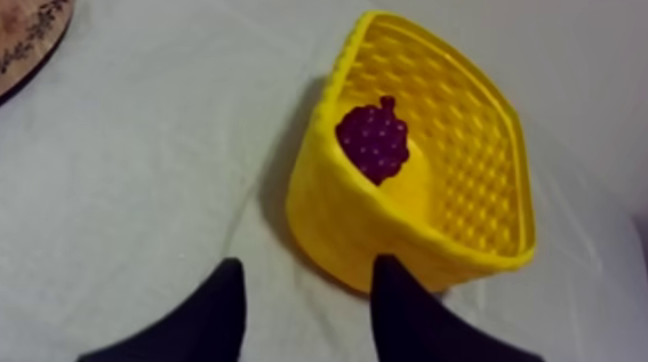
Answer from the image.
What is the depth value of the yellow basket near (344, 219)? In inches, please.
10.1 inches
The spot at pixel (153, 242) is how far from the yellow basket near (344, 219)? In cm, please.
11.9 centimetres
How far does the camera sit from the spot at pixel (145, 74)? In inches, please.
12.7 inches
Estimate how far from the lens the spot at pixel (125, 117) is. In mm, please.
294 millimetres
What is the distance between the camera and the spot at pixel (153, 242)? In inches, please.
10.3 inches
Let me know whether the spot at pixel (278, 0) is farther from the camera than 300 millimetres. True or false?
true
